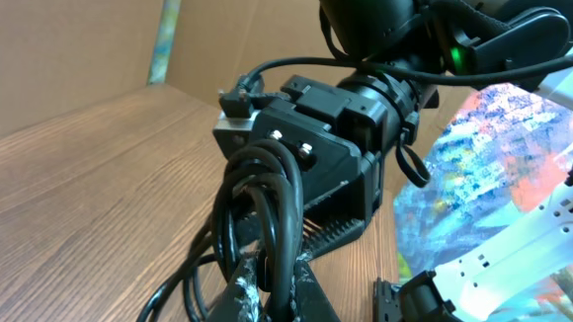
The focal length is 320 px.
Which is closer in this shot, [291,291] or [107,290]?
[291,291]

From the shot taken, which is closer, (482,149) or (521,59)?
(521,59)

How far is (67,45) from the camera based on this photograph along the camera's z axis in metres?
0.620

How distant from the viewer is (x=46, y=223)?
1.531ft

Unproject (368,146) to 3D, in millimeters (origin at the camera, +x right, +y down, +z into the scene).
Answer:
(46, -8, 179)

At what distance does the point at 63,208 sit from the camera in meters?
0.498

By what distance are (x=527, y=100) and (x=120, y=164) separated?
95.3 cm

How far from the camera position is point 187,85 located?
0.995 metres

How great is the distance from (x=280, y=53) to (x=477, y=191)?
2.234ft

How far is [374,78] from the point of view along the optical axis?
8.39 inches

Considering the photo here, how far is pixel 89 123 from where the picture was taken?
0.696 meters

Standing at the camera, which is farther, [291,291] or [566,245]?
[566,245]

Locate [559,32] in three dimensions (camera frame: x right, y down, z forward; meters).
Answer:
(0.167, -0.079, 0.197)

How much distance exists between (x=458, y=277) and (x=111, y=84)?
32.77 inches

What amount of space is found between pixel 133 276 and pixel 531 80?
1.655 ft

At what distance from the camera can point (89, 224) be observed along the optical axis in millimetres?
493

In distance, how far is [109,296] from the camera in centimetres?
41.6

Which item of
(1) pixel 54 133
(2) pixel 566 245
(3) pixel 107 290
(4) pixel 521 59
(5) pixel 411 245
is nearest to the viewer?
(4) pixel 521 59

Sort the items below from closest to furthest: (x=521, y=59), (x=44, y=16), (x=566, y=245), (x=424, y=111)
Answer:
(x=521, y=59), (x=566, y=245), (x=44, y=16), (x=424, y=111)

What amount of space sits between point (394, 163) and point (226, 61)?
0.568m

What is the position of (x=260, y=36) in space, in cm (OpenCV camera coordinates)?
(-7.1, -34.0, 87.0)

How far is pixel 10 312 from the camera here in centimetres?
36.1

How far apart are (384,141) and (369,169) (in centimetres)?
2.0
